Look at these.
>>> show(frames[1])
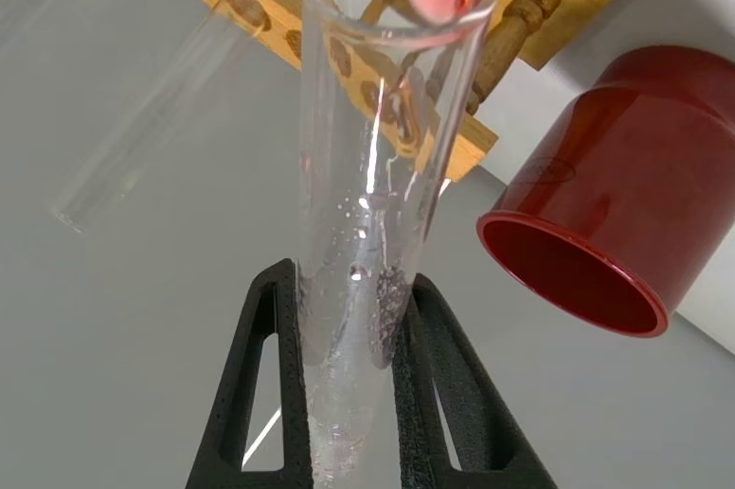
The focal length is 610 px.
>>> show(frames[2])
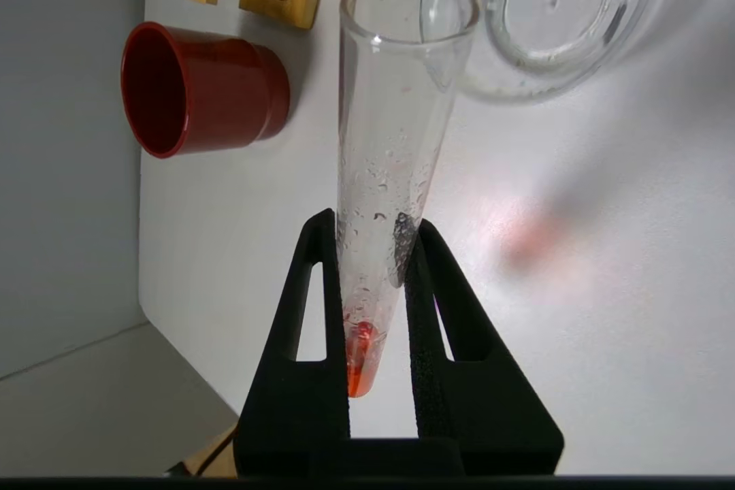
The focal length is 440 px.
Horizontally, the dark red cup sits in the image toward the left.
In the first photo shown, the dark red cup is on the right.
